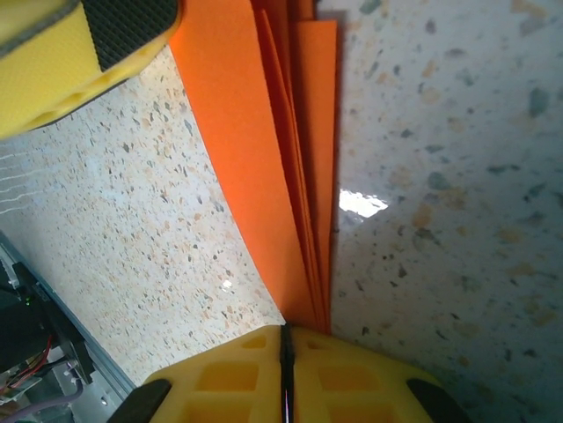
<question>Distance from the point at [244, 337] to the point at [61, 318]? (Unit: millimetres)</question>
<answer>361 millimetres</answer>
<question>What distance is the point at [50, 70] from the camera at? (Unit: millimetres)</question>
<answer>73 millimetres</answer>
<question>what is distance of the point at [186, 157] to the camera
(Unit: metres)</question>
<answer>0.097 metres</answer>
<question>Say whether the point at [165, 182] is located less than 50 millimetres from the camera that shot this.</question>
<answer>no</answer>
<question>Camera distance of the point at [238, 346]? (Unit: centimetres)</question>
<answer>7.5 centimetres</answer>
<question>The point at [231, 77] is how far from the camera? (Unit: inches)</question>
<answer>2.7 inches</answer>
